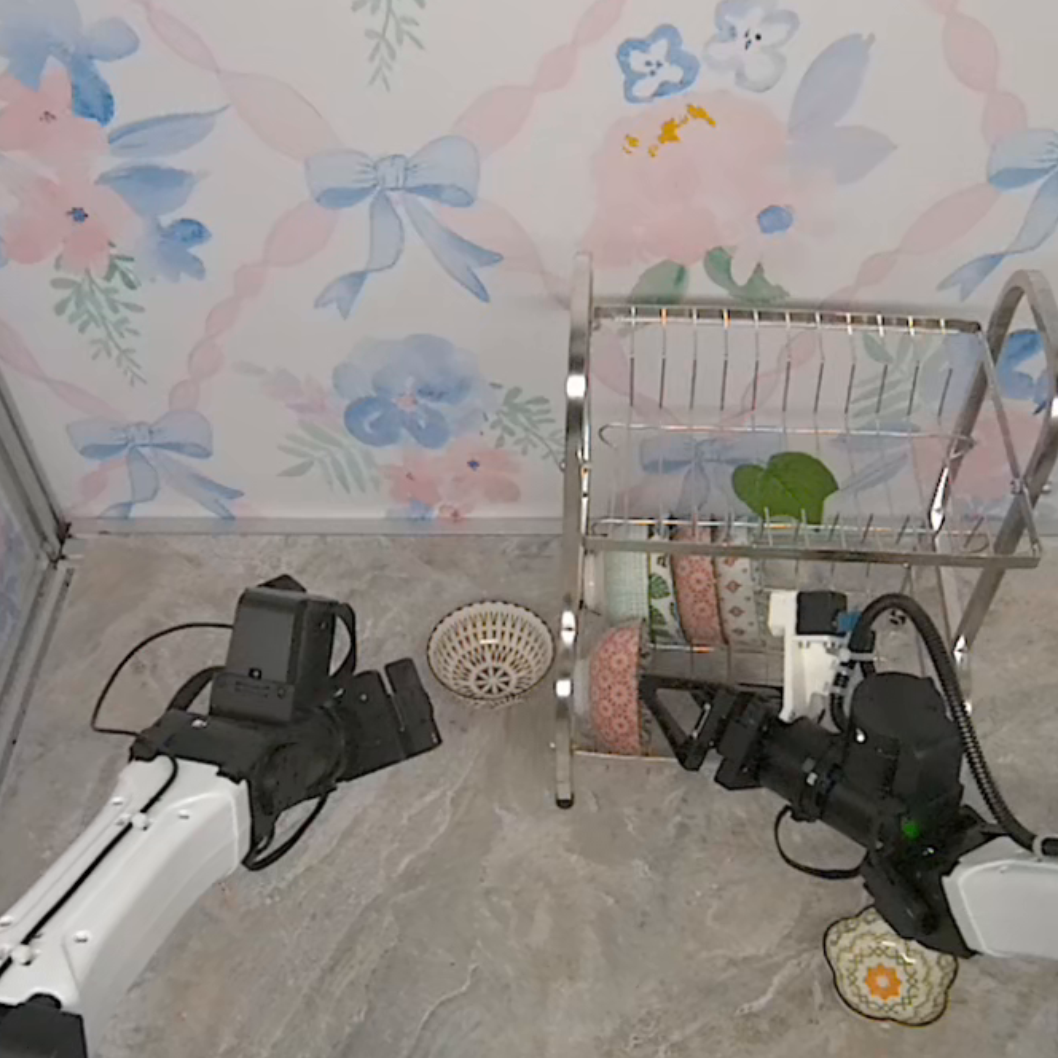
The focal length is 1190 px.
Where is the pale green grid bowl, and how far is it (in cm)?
(626, 571), 101.7 cm
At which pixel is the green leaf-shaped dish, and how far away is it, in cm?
(794, 486), 87.4 cm
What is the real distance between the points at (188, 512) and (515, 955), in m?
0.61
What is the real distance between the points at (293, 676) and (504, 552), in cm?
53.8
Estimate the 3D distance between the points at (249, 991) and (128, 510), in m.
0.57
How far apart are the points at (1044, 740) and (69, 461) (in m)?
0.98
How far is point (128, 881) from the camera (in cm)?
53.1
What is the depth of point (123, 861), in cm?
54.0
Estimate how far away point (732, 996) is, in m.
0.92
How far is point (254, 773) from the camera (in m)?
0.62
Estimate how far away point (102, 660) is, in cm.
112.5
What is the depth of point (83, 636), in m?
1.15
